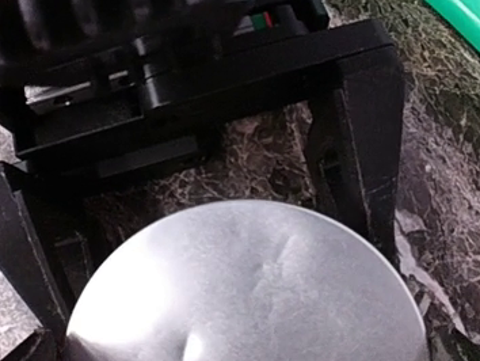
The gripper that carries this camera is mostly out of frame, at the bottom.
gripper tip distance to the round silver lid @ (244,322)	0.01 m
